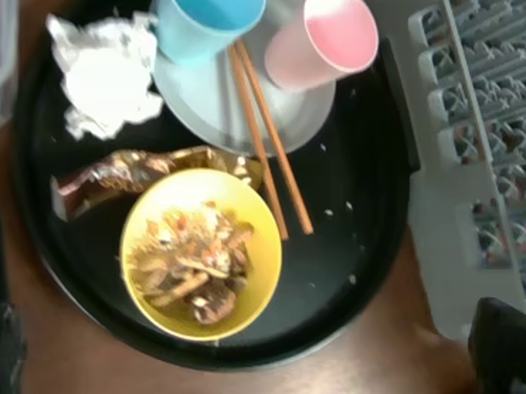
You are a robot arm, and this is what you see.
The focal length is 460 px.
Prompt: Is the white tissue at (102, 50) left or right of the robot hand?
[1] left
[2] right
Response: 1

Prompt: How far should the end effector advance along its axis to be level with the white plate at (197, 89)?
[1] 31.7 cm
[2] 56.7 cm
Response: 1

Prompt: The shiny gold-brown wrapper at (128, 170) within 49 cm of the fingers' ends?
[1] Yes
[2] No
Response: 1

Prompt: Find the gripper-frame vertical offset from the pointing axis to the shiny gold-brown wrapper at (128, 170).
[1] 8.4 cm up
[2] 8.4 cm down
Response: 2

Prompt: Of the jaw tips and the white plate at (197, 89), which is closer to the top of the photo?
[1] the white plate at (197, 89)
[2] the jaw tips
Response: 1

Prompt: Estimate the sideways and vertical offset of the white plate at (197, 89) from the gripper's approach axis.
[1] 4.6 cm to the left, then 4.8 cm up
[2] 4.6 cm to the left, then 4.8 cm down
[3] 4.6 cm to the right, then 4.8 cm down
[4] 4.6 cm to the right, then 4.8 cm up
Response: 2

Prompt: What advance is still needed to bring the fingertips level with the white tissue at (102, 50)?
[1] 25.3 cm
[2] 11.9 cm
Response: 1

